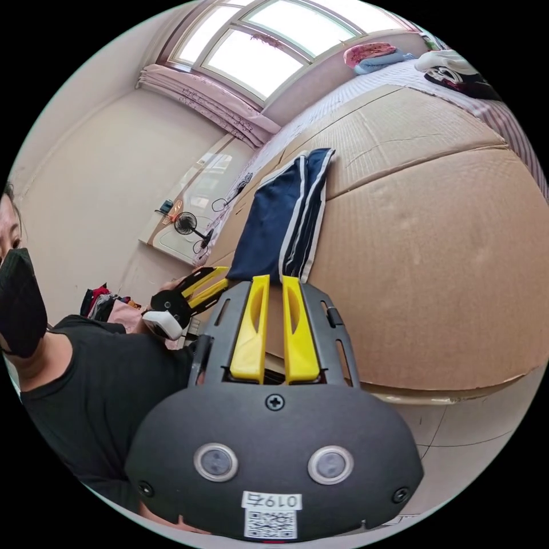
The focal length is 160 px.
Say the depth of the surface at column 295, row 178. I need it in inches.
It's about 17.0 inches away.

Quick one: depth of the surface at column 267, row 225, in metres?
The depth is 0.479 metres.

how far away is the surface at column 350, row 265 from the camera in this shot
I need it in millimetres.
Estimated at 237 millimetres.

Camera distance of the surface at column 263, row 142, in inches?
103.1 inches or so.

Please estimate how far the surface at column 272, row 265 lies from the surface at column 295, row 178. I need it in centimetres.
It's about 28.5 centimetres.

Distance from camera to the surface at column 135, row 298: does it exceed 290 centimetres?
No.

